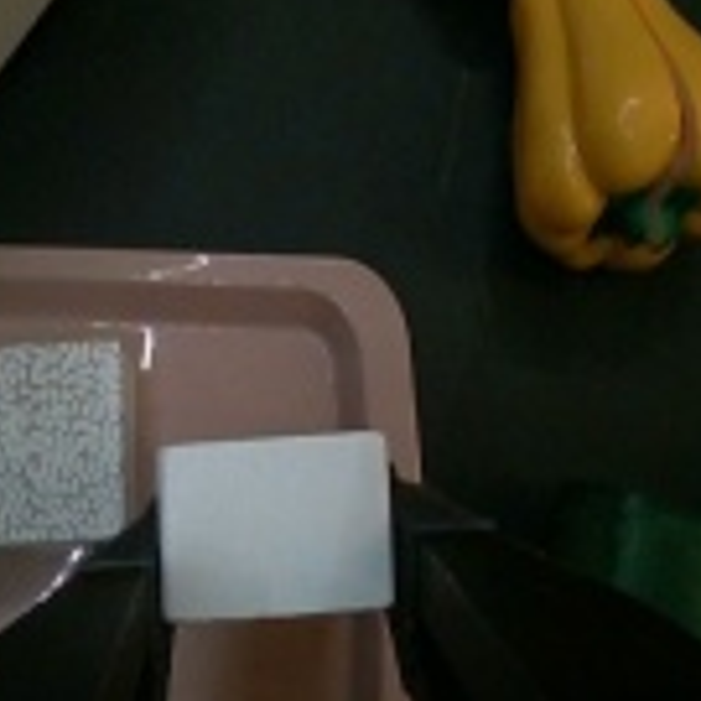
is the camera less than 0.3 meters away from the spot at column 584, row 293
Reply YES or NO.

YES

What's the depth to the spot at column 319, row 392 (m)? Digits only.

0.21

What's the distance from my viewpoint to the spot at column 101, row 132 (m)? Digits only.

0.22

